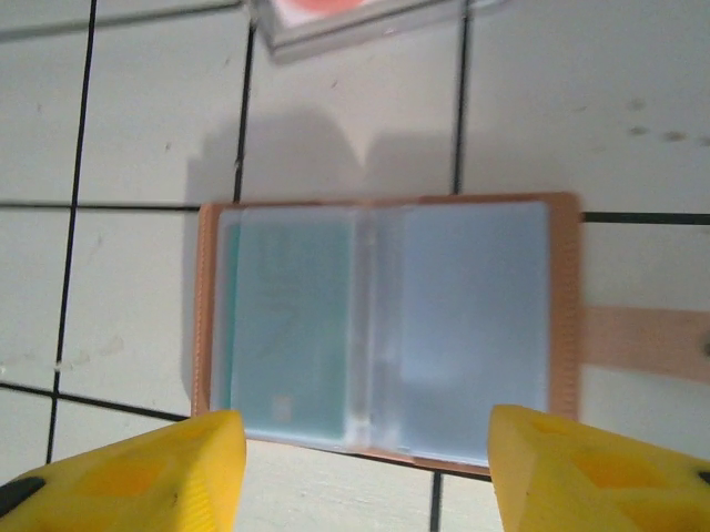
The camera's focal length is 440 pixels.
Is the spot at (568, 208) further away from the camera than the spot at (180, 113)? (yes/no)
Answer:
no
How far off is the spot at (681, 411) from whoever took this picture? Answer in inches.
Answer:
5.8
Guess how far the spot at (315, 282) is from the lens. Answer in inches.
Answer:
7.2
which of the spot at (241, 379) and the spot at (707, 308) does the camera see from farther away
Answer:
spot at (241, 379)
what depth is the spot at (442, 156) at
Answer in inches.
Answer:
7.0
